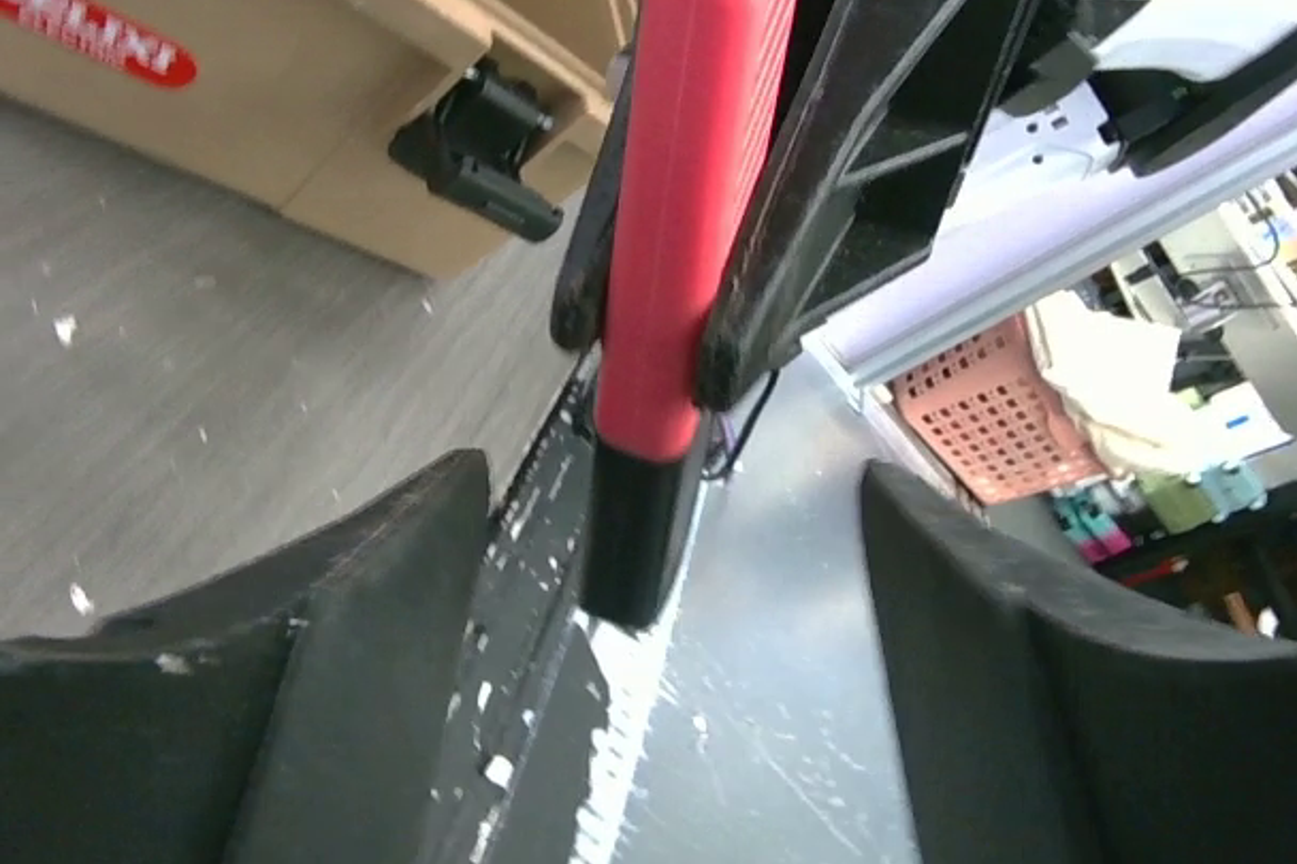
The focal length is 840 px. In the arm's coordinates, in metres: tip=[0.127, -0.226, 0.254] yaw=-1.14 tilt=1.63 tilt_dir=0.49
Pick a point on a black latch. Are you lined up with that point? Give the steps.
Black latch: pixel (442, 154)
Going straight down, the gripper lands at: (130, 779)
Offset right in the image ≈ -0.024 m, ignoring height (the point only appears right of the landing spot because of the viewpoint)
Offset up in the image ≈ 0.193 m
Image right, in the arm's axes = (cos(yaw), sin(yaw)) = (cos(-1.14), sin(-1.14)) = (0.418, -0.909)
Image up, in the arm's axes = (-sin(yaw), cos(yaw)) = (0.909, 0.418)
Move = offset right × image right + offset up × image up = -0.024 × (0.418, -0.909) + 0.193 × (0.909, 0.418) = (0.165, 0.102) m
Target = tip + move = (0.127, -0.226) + (0.165, 0.102) = (0.292, -0.124) m
Length of the move = √(0.165² + 0.102²) = 0.194 m
Lined up (within 0.02 m)? 0.194 ≥ 0.02, so no
